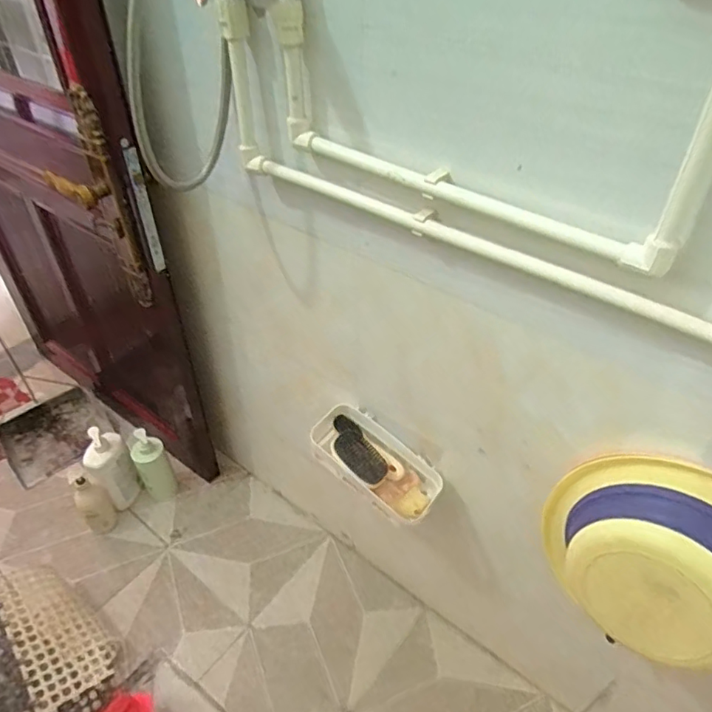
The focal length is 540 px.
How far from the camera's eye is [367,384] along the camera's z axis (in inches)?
40.44

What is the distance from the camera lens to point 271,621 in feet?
4.031

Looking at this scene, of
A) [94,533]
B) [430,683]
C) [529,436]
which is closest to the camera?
[529,436]

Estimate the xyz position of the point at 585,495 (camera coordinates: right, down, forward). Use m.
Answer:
(0.301, 0.183, 0.709)

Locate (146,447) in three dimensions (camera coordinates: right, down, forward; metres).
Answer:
(-0.528, 0.230, 1.360)

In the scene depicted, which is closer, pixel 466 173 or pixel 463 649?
pixel 466 173

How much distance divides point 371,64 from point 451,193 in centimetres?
18.2

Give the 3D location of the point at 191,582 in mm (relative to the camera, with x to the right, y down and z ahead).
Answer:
(-395, 544, 1298)

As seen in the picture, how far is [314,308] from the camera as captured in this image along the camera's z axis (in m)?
1.045

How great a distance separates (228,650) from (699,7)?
1320 millimetres

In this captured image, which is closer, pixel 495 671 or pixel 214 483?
pixel 495 671

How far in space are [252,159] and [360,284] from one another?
0.862ft

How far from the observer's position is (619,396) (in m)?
0.679

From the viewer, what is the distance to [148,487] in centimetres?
143.2

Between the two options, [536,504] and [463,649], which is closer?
[536,504]

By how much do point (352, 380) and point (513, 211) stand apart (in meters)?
0.536

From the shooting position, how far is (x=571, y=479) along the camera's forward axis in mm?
724

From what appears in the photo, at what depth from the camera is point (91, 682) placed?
106.3cm

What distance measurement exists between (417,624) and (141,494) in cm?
76.9

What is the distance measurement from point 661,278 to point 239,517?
1172 millimetres

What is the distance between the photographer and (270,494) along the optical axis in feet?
4.675

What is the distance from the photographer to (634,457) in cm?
67.2

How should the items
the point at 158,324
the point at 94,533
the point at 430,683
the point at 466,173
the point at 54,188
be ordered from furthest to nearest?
the point at 158,324 → the point at 94,533 → the point at 430,683 → the point at 54,188 → the point at 466,173
